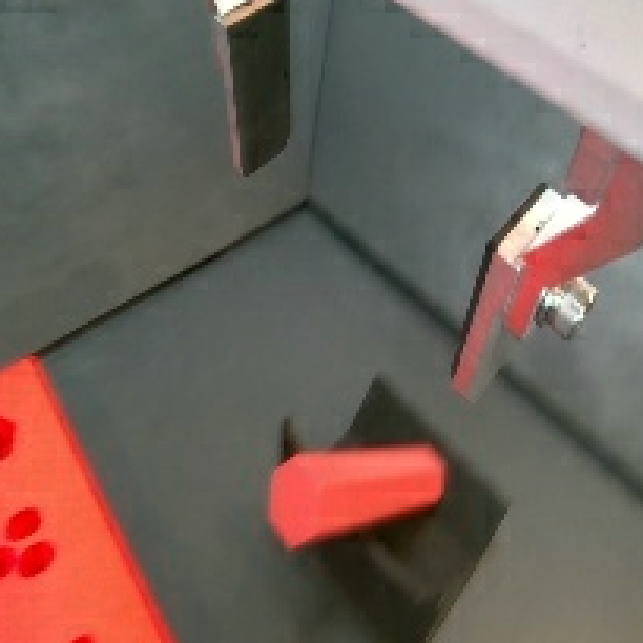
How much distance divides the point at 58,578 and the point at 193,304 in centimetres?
23.8

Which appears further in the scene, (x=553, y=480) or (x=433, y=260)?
(x=433, y=260)

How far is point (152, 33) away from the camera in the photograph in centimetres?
47.5

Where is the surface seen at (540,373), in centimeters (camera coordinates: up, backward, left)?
(-3.4, -43.3, -19.4)

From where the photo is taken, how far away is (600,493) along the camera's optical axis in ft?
1.275

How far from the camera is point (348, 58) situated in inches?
22.71

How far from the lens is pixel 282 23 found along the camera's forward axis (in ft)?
0.389

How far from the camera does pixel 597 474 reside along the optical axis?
0.400 m

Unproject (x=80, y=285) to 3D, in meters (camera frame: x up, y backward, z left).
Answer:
(0.023, -0.424, 0.207)

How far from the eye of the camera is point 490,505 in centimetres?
33.4

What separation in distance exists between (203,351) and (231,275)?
84 mm

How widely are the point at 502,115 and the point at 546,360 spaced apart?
188mm

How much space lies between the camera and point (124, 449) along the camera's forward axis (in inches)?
14.44

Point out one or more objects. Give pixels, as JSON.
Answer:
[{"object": "fixture", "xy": [427, 572]}]

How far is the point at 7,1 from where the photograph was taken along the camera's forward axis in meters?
0.408

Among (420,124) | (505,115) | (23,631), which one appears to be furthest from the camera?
(420,124)

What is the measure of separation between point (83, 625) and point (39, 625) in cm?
2.1

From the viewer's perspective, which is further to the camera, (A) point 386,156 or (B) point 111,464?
(A) point 386,156
